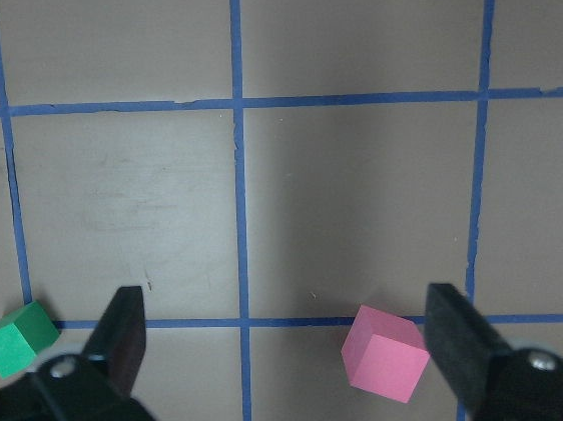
If you read the photo like a line of English text, does the pink cube at <386, 356> come before or after the middle?
=> after
If a pan meant to centre the green cube at <25, 331> went the right way but far too far, which edge of the view would the green cube at <25, 331> drift toward, right or left?
=> right
One person says the pink cube at <386, 356> is left of the green cube at <25, 331> in the camera view; another says right. Which word did the correct person use: left or right?
=> right
